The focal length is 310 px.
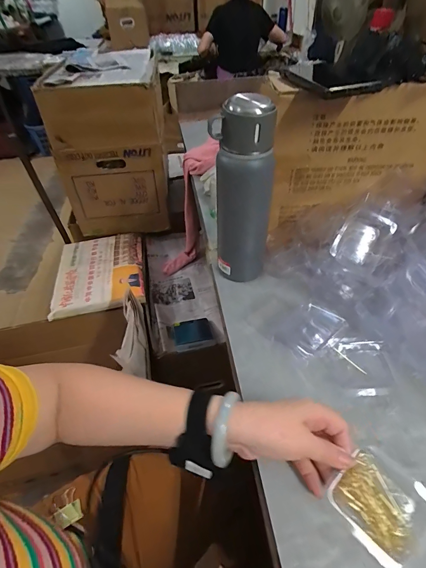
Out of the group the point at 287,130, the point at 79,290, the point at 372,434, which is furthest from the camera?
the point at 79,290

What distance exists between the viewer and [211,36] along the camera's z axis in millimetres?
2135

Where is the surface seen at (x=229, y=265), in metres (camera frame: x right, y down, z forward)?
(0.029, -0.032, 0.535)

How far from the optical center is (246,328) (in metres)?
0.475

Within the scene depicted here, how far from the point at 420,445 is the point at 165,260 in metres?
0.933

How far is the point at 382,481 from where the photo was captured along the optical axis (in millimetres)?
299

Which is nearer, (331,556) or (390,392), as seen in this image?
(331,556)

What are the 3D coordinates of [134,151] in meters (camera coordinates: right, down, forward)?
(-0.246, -0.414, 0.976)

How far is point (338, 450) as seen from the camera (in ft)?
0.983

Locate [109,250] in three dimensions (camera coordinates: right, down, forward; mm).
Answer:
(-363, -116, 1088)

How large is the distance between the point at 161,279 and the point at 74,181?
17.14 inches

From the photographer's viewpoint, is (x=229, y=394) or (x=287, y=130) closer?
(x=229, y=394)

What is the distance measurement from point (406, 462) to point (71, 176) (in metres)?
1.102

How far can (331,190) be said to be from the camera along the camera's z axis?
1.762 feet

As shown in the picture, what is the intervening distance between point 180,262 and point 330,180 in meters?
0.705

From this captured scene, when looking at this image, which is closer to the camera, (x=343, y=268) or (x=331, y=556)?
(x=331, y=556)

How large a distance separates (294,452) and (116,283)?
818 mm

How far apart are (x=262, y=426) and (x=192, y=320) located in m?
0.667

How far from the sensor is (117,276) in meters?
1.001

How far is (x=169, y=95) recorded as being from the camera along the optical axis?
2474 mm

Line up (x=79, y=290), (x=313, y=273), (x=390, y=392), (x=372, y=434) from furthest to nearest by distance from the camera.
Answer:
(x=79, y=290) > (x=313, y=273) > (x=390, y=392) > (x=372, y=434)

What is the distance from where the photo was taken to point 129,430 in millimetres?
326

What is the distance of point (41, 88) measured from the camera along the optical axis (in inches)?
33.85
